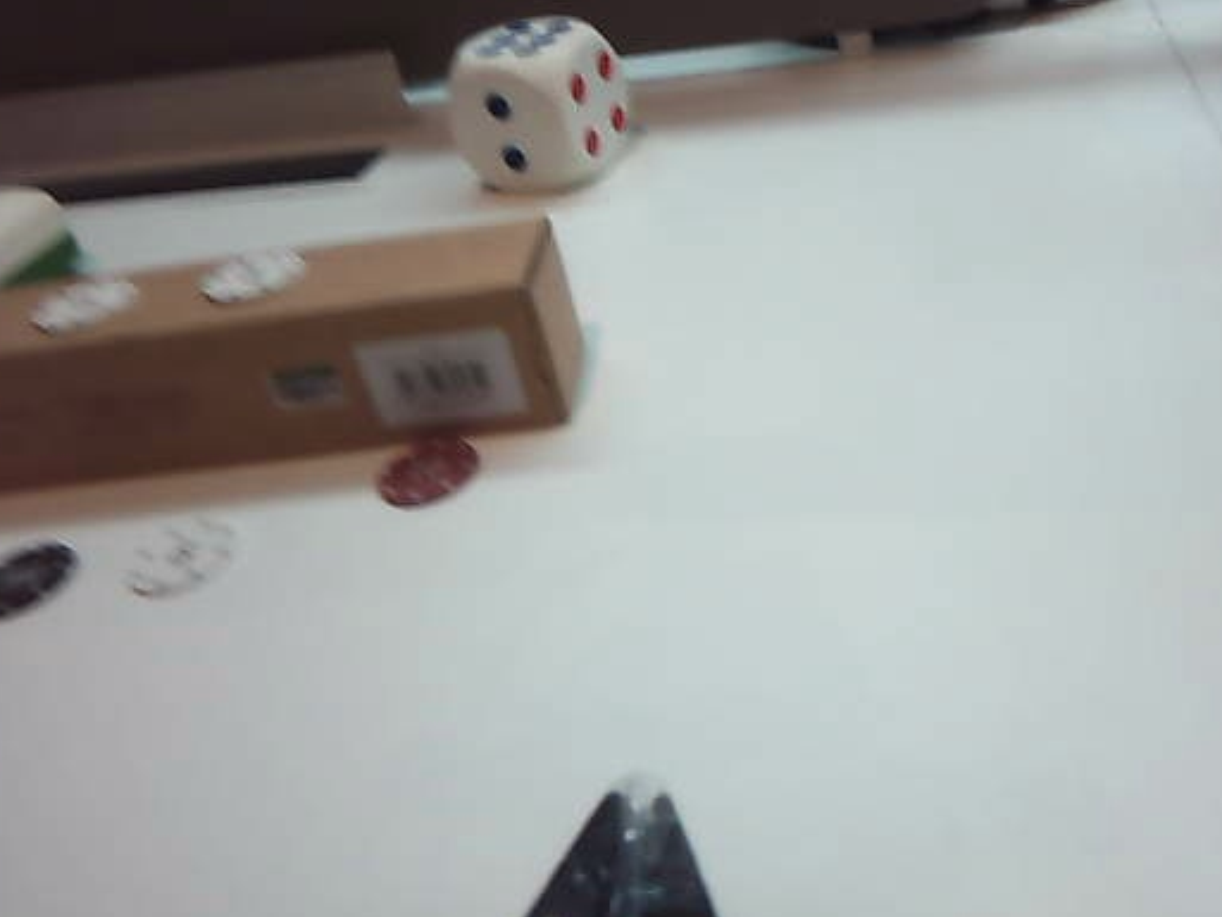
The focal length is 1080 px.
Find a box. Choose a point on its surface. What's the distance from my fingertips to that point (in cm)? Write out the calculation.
Where the fingertips would meet: at (636, 797), depth ≈ 9.6 cm
Box: at (251, 382), depth ≈ 42.9 cm
Ahead = object depth - fingertip depth = 42.9 - 9.6 = 33.3 cm
Right of the fingertips ≈ -18.3 cm
Down from the fingertips ≈ -3.4 cm
Total distance = √(ahead² + right² + down²) = √(33.3² + (-18.3)² + (-3.4)²) = 38.1 cm
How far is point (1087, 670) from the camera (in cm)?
30.1
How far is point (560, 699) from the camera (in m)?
0.321
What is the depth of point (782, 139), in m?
0.657
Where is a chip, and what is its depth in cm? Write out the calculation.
Pixel: (427, 472)
Opposite edges: (379, 496), (475, 448)
Apparent size = √((475 - 379)² + (496 - 448)²) = 107 px
Actual size ≈ 4.0 cm
Depth = focal length · actual size / apparent size = 1080 · 4.0 / 107 = 40.4 cm
